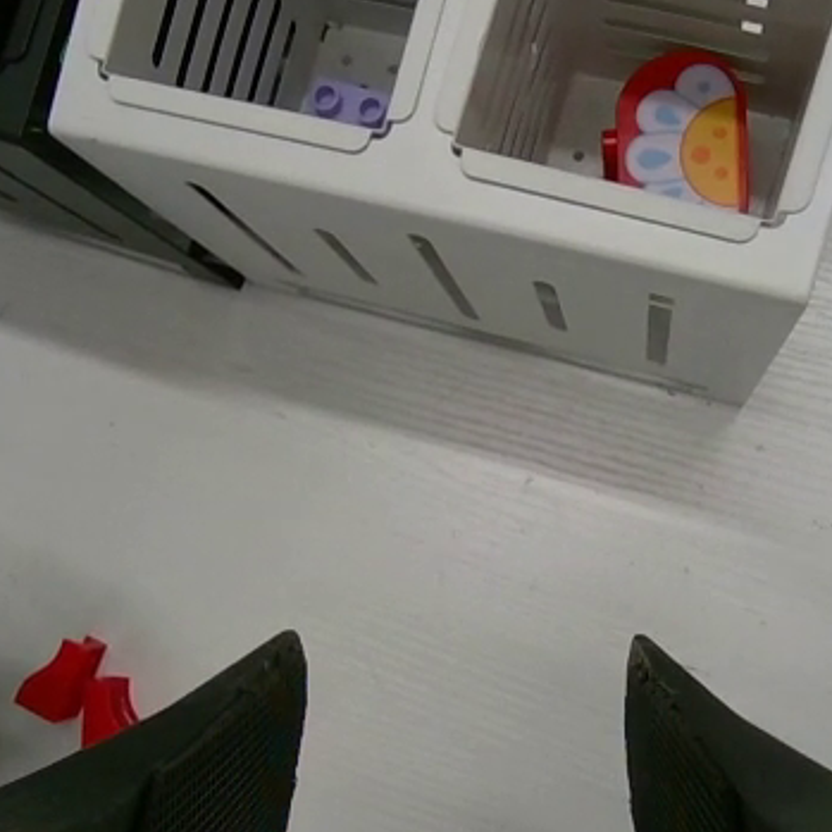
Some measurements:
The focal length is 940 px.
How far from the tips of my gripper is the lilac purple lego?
Around 227 millimetres to the lilac purple lego.

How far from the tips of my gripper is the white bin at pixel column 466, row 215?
Around 112 millimetres to the white bin at pixel column 466, row 215.

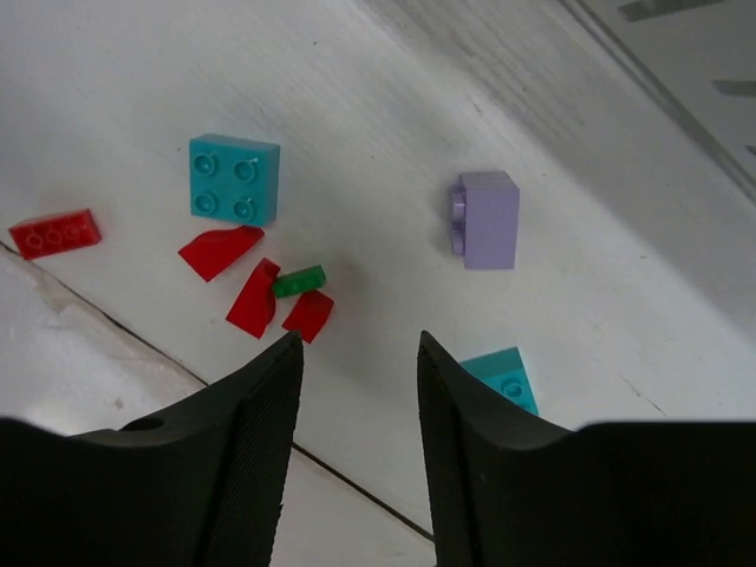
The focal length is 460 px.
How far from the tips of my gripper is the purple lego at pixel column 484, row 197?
Around 70 millimetres to the purple lego at pixel column 484, row 197.

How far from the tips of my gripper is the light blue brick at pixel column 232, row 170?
Around 87 millimetres to the light blue brick at pixel column 232, row 170.

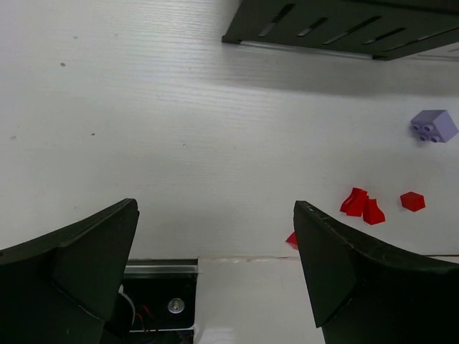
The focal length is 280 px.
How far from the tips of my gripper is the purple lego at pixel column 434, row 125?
Around 288 millimetres to the purple lego at pixel column 434, row 125.

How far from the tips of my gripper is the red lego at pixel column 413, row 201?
Around 295 millimetres to the red lego at pixel column 413, row 201.

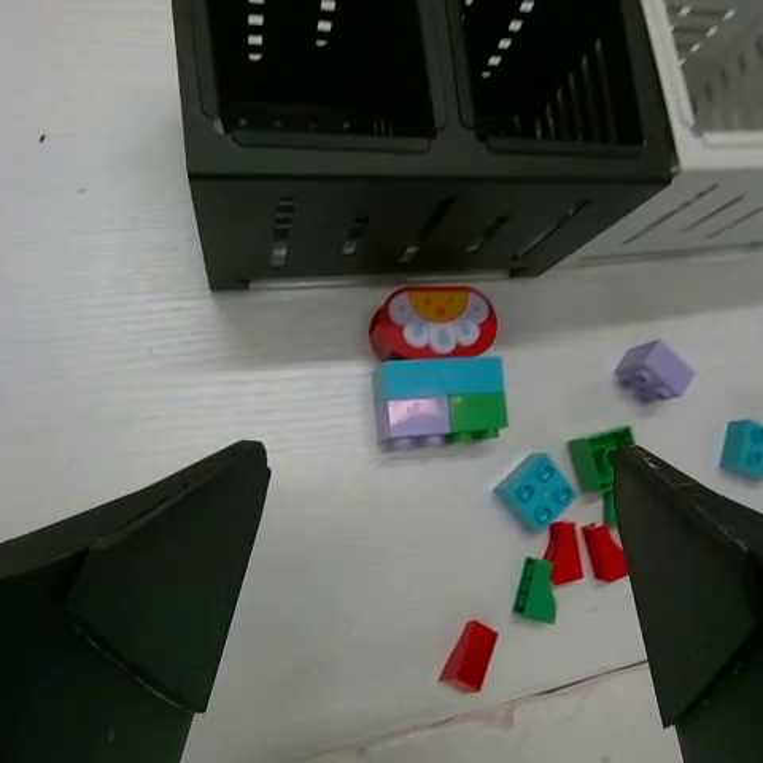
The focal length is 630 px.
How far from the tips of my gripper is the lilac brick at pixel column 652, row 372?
Around 246 millimetres to the lilac brick at pixel column 652, row 372.

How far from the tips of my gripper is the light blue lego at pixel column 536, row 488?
Around 202 millimetres to the light blue lego at pixel column 536, row 488.

